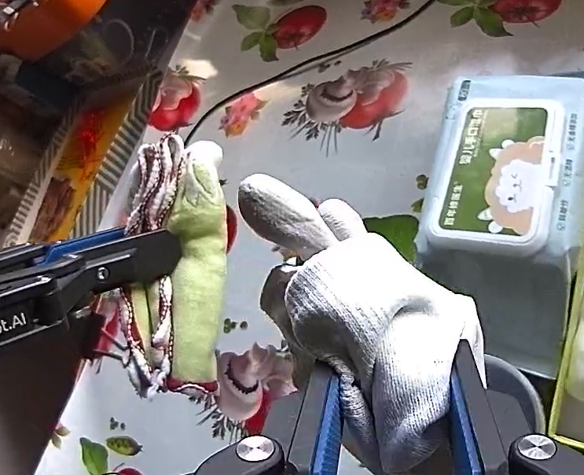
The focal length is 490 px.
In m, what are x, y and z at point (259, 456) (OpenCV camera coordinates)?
(-0.007, 0.039, 0.080)

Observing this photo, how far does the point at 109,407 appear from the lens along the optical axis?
429 millimetres

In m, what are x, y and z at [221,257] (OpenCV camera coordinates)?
(-0.031, 0.009, 0.211)

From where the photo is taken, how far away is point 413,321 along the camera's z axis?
0.110m

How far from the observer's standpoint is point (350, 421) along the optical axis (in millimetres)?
107

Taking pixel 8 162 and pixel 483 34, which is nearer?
pixel 483 34

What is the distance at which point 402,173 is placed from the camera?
345 mm

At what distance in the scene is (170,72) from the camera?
519 millimetres

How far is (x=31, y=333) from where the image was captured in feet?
0.455

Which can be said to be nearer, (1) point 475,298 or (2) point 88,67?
(1) point 475,298

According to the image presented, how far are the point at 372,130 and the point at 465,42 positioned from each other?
112mm

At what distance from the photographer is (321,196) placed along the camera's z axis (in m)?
0.378

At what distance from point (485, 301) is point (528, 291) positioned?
24 mm

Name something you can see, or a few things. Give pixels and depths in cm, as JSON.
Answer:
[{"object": "yellow tray", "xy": [570, 325], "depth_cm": 20.7}, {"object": "grey glove", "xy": [381, 325], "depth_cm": 10.6}, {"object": "wipes pack", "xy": [508, 183], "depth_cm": 22.4}]

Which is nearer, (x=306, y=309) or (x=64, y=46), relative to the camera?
(x=306, y=309)

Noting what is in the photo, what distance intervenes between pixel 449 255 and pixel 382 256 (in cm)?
12.9

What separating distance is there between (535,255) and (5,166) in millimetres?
783

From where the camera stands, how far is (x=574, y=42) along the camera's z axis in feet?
1.009
